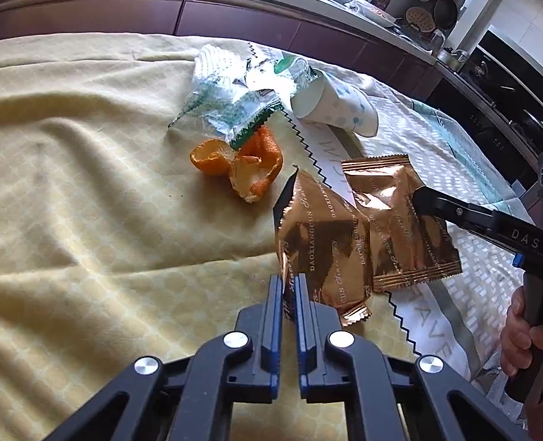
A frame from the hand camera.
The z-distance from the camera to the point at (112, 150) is 0.163 m.
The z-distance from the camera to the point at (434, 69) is 1.222 m.
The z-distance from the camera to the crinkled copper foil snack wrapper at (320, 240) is 0.153 m.
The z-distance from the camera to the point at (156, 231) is 0.144 m.
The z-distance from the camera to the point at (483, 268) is 0.251 m.
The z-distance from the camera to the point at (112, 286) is 0.117 m.
